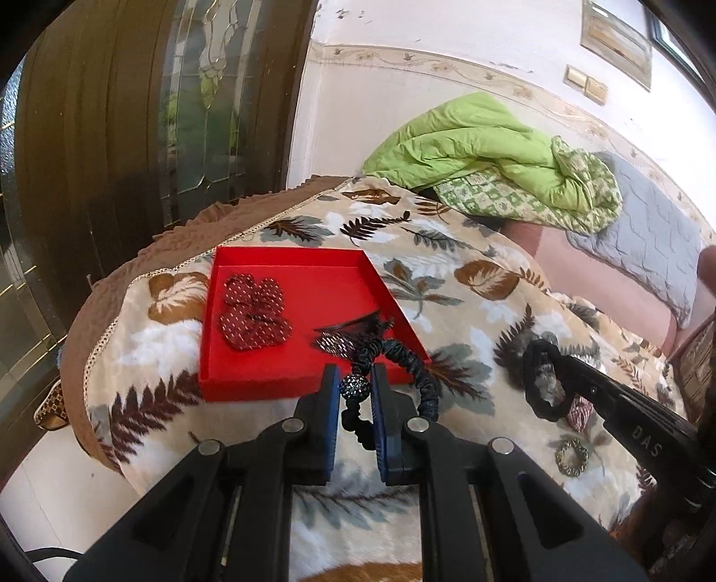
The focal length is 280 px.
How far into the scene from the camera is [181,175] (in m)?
0.65

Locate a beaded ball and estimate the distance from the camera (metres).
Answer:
(356, 390), 0.118 metres

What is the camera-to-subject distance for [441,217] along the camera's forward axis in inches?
26.77

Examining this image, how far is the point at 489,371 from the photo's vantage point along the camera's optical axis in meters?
0.35

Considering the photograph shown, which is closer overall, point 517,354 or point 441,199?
point 517,354

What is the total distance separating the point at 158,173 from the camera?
56.5 centimetres

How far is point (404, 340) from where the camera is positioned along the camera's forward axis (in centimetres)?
33.2

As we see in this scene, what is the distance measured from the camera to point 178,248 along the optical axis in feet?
1.33

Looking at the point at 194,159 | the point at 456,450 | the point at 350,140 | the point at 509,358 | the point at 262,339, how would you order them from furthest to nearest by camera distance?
the point at 350,140 > the point at 194,159 > the point at 509,358 > the point at 262,339 > the point at 456,450

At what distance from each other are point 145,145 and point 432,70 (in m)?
0.94

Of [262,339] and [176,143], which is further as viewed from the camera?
[176,143]

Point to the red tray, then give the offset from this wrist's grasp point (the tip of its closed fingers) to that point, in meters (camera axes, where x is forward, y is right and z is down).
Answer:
(287, 385), offset (0.107, -0.063, 0.043)

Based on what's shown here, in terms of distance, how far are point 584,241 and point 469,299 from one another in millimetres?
455

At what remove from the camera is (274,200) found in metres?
0.60

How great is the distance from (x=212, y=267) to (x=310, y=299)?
5.58 inches

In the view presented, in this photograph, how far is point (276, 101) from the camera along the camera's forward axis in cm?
81.3

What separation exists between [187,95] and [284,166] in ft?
1.85

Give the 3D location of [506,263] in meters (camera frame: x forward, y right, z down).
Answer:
(0.596, 0.368, -0.091)

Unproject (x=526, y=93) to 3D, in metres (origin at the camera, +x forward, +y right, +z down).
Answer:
(0.591, 0.578, -0.699)
